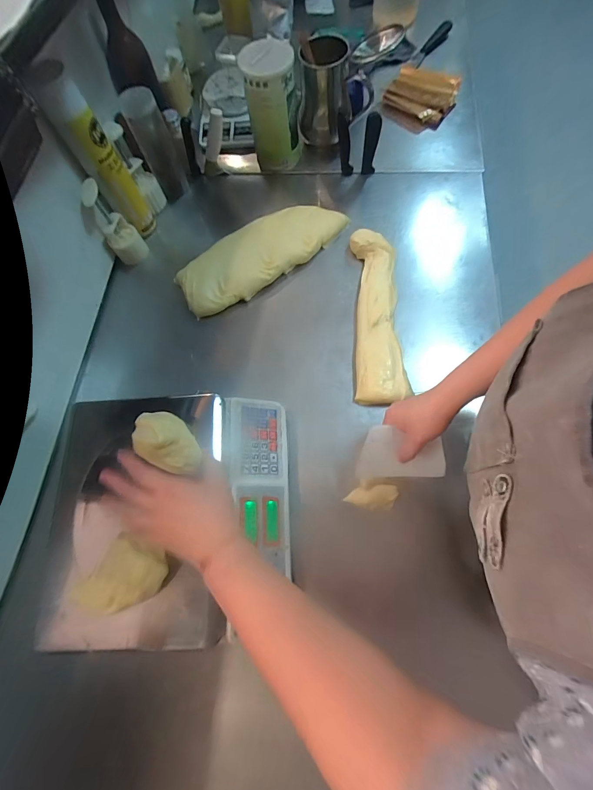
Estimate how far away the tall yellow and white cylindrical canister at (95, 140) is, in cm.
59.2
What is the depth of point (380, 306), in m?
0.619
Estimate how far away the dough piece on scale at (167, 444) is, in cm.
45.5
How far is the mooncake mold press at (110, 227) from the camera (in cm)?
64.7
